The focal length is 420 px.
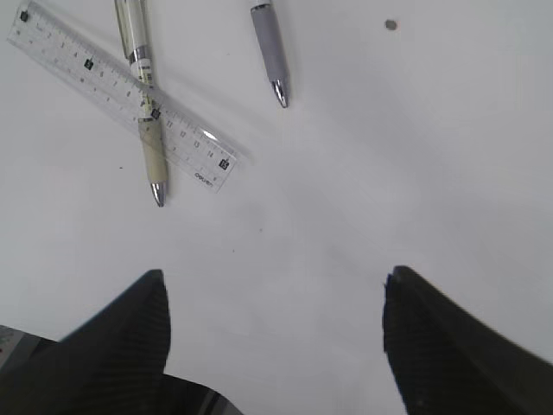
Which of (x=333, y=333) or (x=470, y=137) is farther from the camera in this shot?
(x=333, y=333)

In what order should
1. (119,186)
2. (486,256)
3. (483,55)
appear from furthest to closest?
(119,186)
(486,256)
(483,55)

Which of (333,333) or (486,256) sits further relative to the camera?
(333,333)

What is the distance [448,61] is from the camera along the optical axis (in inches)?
9.21

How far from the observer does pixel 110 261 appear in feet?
0.95

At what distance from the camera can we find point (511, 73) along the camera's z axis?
0.758 ft

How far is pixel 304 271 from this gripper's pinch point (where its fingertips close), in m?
0.16

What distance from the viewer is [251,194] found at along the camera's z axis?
10.47 inches

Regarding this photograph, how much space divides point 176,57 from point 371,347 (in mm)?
220

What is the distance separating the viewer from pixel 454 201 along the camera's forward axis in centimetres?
25.1

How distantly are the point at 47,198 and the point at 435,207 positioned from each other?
0.815ft

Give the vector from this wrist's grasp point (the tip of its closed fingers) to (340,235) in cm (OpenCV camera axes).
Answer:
(4.0, 0.2, 14.4)

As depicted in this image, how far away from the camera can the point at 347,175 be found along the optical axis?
0.838 feet

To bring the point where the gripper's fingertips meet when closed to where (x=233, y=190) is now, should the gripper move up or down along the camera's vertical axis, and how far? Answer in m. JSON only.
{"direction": "up", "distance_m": 0.026}

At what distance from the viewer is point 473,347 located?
0.08m

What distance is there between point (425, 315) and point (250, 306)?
0.21 meters

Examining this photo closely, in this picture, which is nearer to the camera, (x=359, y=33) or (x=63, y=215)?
(x=359, y=33)

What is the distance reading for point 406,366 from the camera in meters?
0.10

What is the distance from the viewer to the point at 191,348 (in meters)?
0.30

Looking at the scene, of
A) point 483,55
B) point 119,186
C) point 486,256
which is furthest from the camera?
point 119,186

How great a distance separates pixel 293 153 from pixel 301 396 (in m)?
0.17

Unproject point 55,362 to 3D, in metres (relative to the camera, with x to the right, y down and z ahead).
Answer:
(-0.039, 0.030, 0.074)

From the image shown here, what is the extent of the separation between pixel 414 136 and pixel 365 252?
7.7cm

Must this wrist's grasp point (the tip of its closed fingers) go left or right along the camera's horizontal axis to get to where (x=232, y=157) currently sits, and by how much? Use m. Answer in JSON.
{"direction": "left", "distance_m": 0.025}

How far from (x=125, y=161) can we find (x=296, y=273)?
5.16 inches

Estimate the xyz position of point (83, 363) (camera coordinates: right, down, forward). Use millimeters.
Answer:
(-34, 30, 74)

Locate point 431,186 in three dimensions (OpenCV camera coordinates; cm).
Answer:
(9.0, -0.3, 25.1)
